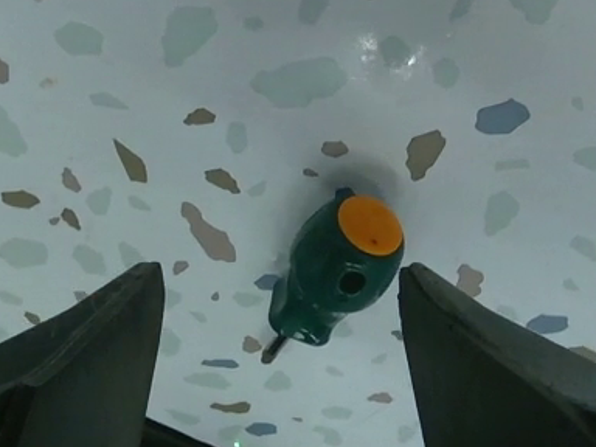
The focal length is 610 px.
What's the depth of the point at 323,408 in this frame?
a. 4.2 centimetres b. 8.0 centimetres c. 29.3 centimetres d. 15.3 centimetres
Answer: c. 29.3 centimetres
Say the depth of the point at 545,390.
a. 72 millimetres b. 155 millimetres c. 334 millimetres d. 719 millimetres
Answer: a. 72 millimetres
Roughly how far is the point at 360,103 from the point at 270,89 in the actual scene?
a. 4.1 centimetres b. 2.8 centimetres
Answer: b. 2.8 centimetres
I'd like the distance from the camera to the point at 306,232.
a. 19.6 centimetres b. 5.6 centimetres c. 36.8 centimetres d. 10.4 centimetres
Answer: a. 19.6 centimetres
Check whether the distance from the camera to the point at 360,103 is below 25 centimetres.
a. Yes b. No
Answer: a. Yes
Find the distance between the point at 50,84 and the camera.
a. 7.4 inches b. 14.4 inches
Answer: a. 7.4 inches
